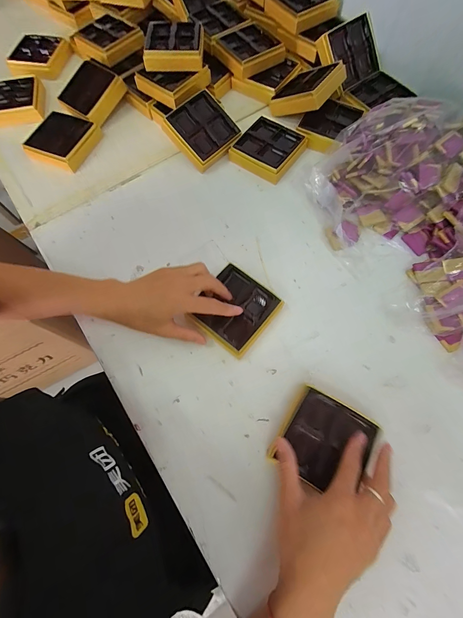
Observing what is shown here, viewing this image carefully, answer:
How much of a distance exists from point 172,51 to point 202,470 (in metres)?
0.642

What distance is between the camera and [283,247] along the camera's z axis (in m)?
0.438

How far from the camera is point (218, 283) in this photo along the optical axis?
358mm

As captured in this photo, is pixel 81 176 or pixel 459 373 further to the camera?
pixel 81 176

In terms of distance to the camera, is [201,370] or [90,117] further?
[90,117]

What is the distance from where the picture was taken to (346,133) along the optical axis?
447mm

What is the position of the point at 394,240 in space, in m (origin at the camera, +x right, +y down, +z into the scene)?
(0.251, -0.106, 0.439)

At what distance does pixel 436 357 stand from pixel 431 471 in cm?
13.7

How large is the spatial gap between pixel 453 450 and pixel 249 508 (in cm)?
25.1

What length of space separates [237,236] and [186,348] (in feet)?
0.643

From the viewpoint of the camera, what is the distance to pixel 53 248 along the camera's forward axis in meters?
0.457

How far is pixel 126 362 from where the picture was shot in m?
0.384

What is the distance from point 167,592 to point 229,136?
2.424 ft

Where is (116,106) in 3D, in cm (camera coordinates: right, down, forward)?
(-22.3, -39.4, 55.5)

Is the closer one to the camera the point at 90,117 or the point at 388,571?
the point at 388,571

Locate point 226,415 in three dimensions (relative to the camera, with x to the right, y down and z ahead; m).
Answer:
(-0.007, 0.133, 0.357)

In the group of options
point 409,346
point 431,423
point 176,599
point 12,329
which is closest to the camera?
point 431,423

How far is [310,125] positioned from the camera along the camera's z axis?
1.692ft

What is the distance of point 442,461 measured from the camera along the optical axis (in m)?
0.334

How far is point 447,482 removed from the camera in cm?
32.6

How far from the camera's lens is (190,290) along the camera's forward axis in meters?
0.341

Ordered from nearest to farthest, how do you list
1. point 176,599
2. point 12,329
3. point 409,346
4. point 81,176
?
point 409,346 < point 176,599 < point 81,176 < point 12,329

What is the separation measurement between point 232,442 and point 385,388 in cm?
20.4
